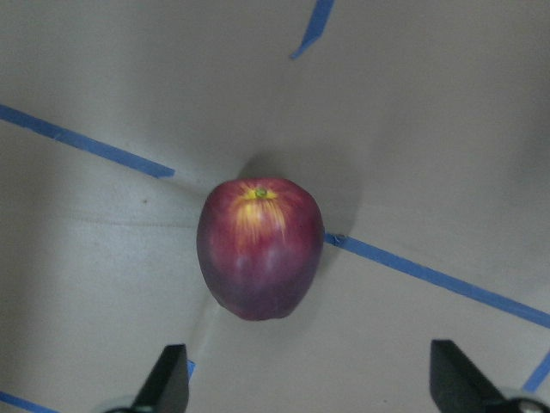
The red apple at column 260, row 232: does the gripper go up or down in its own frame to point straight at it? You'd move up.
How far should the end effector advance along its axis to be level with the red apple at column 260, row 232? The red apple at column 260, row 232: 0.052 metres.
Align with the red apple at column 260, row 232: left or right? Left, judging by the image.
